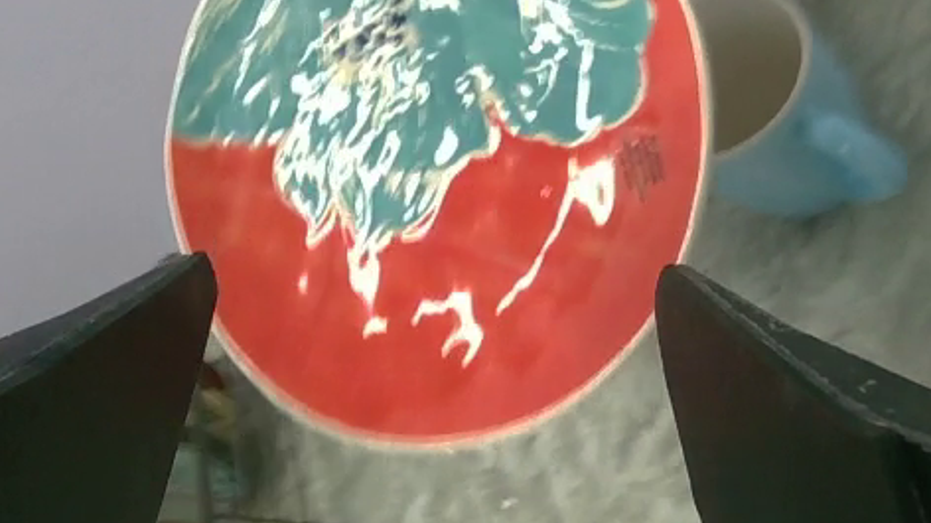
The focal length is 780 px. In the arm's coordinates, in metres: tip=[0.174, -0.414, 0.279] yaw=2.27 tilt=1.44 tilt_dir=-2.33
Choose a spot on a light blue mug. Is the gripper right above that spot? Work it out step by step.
Light blue mug: pixel (801, 152)
Spot straight below the gripper: (861, 468)
Offset right in the image ≈ 0.026 m, ignoring height (the point only appears left of the landing spot because of the viewpoint)
Offset up in the image ≈ 0.105 m
Image right, in the arm's axes = (cos(yaw), sin(yaw)) = (cos(2.27), sin(2.27)) = (-0.644, 0.765)
Image up, in the arm's axes = (-sin(yaw), cos(yaw)) = (-0.765, -0.644)
Move = offset right * image right + offset up * image up = 0.026 * (-0.644, 0.765) + 0.105 * (-0.765, -0.644) = (-0.097, -0.048) m
Goal = tip + move = (0.174, -0.414) + (-0.097, -0.048) = (0.077, -0.462) m
Distance to move = sqrt((-0.097)^2 + (-0.048)^2) = 0.108 m
Lined up (within 0.02 m)? 0.108 >= 0.02, so no
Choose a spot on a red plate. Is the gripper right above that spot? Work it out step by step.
Red plate: pixel (436, 160)
Spot straight below the gripper: (861, 468)
Offset right in the image ≈ -0.067 m
Offset up in the image ≈ 0.086 m
Image right, in the arm's axes = (cos(yaw), sin(yaw)) = (cos(2.27), sin(2.27)) = (-0.644, 0.765)
Image up, in the arm's axes = (-sin(yaw), cos(yaw)) = (-0.765, -0.644)
Move = offset right * image right + offset up * image up = -0.067 * (-0.644, 0.765) + 0.086 * (-0.765, -0.644) = (-0.023, -0.107) m
Goal = tip + move = (0.174, -0.414) + (-0.023, -0.107) = (0.151, -0.521) m
Distance to move = sqrt((-0.023)^2 + (-0.107)^2) = 0.109 m
Lined up (within 0.02 m)? 0.109 >= 0.02, so no
